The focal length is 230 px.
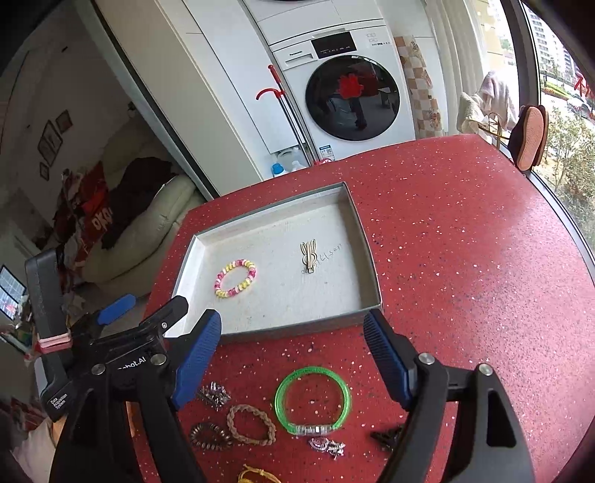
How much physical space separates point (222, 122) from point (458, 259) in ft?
3.181

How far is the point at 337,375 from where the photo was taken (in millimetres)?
188

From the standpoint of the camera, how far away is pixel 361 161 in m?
0.410

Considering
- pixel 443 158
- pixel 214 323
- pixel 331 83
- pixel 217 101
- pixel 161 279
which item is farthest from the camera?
pixel 331 83

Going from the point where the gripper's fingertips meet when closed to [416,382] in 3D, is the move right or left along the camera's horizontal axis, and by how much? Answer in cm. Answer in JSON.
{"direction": "right", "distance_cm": 4.3}

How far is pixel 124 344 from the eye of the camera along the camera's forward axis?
0.403ft

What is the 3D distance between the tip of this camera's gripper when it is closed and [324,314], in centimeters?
12.4

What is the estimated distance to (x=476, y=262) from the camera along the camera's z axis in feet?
0.663

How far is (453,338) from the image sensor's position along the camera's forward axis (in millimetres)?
170

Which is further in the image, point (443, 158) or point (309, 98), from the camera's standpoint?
point (309, 98)

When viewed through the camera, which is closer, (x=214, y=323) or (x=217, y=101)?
(x=214, y=323)

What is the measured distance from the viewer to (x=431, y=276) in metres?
0.220

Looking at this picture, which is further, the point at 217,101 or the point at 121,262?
the point at 121,262

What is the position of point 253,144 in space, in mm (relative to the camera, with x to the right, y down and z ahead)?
(-191, -550, 1051)

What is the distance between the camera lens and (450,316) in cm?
18.4

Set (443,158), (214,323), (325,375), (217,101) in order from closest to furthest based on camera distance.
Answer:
(214,323) < (325,375) < (443,158) < (217,101)

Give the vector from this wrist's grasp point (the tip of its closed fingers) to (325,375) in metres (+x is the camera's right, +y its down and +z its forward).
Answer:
(0.033, 0.085, 0.074)

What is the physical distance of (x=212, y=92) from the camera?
0.722 metres

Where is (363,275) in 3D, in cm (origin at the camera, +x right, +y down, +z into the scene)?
(8.3, 2.5, 25.3)

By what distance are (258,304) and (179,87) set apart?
0.958 m

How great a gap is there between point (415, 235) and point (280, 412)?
256mm

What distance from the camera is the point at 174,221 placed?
0.928m

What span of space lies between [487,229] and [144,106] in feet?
4.124

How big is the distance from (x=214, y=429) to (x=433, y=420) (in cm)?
24.9

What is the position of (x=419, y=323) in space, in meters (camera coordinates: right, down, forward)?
(0.129, 0.070, 0.197)

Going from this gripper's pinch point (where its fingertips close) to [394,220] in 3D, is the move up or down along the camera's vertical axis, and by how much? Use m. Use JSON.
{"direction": "up", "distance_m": 0.082}

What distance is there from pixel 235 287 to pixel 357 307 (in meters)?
0.167
